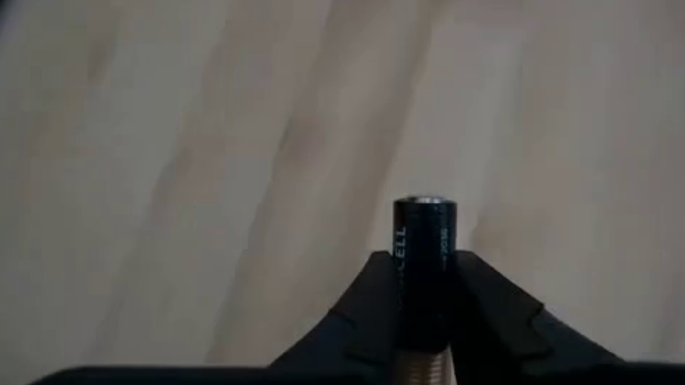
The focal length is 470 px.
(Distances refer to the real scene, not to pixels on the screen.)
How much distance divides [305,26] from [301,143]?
5.6 centimetres

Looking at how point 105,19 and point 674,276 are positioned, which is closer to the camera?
point 674,276

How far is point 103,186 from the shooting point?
0.200 meters

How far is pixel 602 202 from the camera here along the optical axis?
0.634 ft

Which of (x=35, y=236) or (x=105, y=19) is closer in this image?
(x=35, y=236)

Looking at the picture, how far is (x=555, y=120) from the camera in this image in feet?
0.661

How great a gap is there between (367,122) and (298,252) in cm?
6.3

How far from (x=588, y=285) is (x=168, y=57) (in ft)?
0.676

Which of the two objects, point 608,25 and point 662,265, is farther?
point 608,25

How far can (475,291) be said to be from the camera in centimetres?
8.0

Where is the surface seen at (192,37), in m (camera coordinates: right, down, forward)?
(-0.067, -0.070, 0.213)

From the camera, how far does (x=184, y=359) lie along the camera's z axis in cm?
18.4

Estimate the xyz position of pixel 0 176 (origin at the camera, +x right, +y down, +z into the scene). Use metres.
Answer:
(-0.143, -0.007, 0.202)

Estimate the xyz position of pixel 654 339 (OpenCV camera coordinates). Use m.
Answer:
(0.126, 0.060, 0.181)

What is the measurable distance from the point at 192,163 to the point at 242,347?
0.078 m

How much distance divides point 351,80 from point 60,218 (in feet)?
0.443

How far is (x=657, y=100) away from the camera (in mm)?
203

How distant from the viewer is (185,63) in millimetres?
211

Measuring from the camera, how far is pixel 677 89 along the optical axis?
20.3cm

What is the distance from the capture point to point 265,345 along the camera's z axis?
0.605ft

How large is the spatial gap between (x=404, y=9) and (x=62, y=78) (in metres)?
0.157
